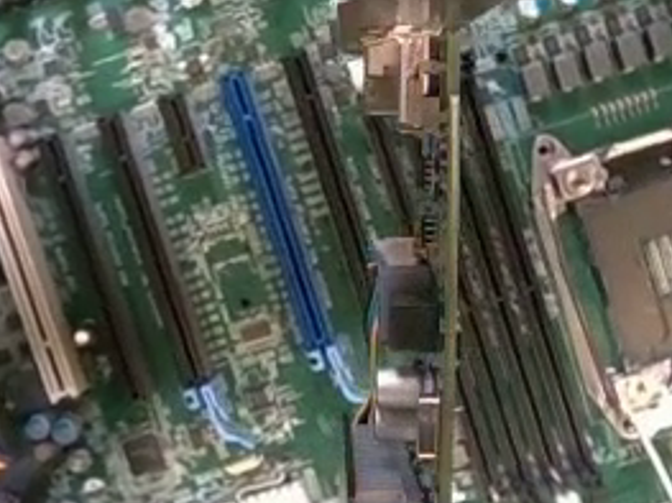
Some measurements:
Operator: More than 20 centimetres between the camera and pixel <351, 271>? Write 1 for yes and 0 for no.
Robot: 1
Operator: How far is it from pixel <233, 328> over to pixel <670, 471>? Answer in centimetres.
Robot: 15
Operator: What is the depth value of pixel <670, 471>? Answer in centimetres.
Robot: 33
